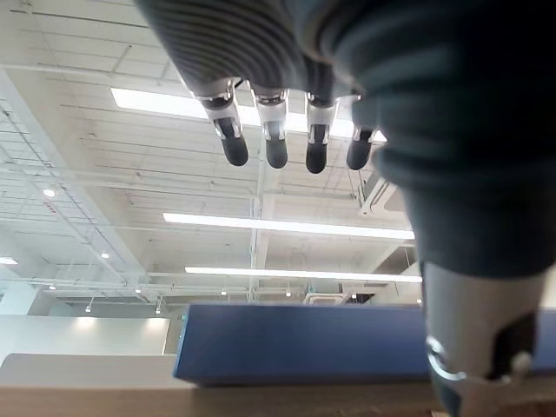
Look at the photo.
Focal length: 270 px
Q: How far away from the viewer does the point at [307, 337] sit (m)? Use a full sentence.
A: The photo places the point at [307, 337] at a depth of 0.121 m.
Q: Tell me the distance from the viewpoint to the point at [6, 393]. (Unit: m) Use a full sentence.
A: The camera sees the point at [6, 393] at a depth of 0.097 m.
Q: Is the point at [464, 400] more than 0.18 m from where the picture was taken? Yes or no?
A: No.
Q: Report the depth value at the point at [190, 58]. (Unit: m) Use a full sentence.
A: The camera is separated from the point at [190, 58] by 0.090 m.
